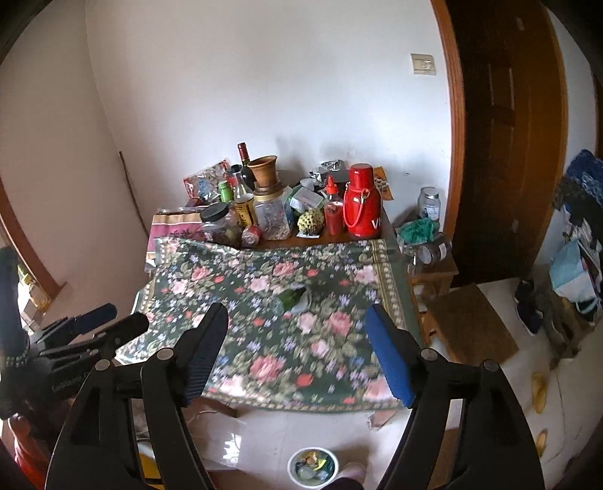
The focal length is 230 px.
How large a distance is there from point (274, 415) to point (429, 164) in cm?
129.6

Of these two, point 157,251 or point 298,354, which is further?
point 157,251

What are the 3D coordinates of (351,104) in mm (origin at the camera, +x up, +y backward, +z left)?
(515, -692, -200)

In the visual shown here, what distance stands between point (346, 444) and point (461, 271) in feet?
4.00

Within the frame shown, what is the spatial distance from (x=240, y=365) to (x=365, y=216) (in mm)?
449

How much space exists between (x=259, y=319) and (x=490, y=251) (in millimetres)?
1696

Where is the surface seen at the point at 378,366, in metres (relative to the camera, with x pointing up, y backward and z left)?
(-0.198, -0.340, -0.143)

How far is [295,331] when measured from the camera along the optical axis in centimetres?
44.0

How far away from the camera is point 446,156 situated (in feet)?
2.43

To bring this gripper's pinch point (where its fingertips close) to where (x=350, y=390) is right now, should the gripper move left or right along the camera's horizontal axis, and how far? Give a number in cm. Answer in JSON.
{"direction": "right", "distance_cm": 8.9}

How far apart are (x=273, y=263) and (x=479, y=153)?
1.43 m

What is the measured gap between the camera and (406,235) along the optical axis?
0.81 m

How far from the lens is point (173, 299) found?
1.910 ft

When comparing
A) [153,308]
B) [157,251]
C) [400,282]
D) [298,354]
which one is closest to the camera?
[298,354]

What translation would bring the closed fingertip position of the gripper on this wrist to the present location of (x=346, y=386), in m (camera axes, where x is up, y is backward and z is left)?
(-0.187, -0.198, -0.084)

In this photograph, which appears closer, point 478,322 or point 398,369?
point 398,369

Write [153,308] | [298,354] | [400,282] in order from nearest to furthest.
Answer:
[298,354], [400,282], [153,308]

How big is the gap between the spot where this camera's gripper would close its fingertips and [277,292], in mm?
413

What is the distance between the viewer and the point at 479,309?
1.975 ft

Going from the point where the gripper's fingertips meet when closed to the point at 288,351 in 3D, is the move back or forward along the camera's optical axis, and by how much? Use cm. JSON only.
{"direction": "forward", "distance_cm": 27.7}

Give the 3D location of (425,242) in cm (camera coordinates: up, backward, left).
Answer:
(2.7, -77.0, -48.7)

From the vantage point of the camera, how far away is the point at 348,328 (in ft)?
1.37

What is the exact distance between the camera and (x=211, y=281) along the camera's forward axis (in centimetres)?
61.5

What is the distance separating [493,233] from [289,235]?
60.51 inches

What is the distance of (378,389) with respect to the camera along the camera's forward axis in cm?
30.6

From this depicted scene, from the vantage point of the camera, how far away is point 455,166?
0.74 m

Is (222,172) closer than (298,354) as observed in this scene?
No
